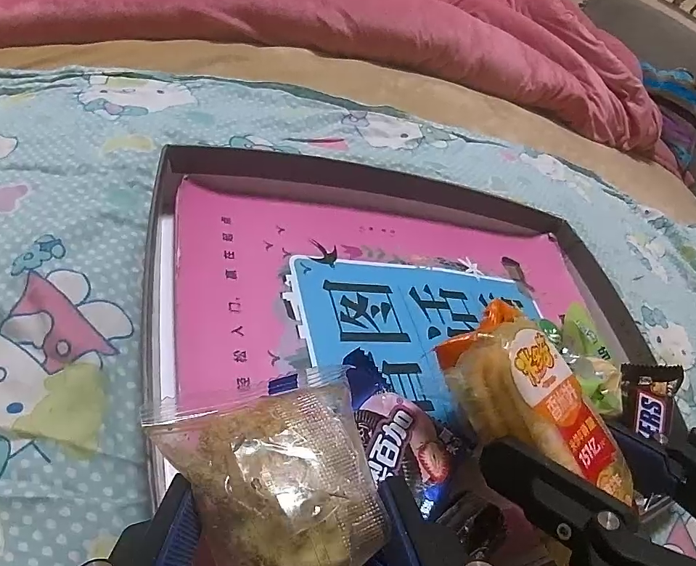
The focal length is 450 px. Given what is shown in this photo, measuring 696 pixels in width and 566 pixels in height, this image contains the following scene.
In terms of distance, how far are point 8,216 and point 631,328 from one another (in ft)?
1.30

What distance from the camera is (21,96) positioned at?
0.27 meters

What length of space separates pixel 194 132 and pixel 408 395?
22.6 centimetres

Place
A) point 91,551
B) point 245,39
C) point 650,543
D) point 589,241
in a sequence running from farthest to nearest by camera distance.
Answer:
1. point 245,39
2. point 589,241
3. point 91,551
4. point 650,543

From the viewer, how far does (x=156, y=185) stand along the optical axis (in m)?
0.19

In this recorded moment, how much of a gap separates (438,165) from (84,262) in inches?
11.79

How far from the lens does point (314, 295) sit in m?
0.21

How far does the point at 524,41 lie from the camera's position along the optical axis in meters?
0.84

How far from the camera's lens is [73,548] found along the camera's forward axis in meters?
0.10

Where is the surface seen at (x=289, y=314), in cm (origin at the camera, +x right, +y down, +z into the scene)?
(-2.7, 1.4, 20.1)

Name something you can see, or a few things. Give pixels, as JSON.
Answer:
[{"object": "clear pastry packet", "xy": [278, 483]}, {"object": "dark tray", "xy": [158, 280]}]

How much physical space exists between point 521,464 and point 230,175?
0.20 meters

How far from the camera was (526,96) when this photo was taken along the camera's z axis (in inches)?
28.02

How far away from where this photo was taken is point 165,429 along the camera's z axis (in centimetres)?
10.2

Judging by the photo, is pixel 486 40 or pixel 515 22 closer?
pixel 486 40

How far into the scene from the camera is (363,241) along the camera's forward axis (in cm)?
25.8

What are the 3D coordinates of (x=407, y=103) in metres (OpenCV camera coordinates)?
(0.068, -0.199, 0.464)

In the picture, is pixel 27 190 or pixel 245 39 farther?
pixel 245 39
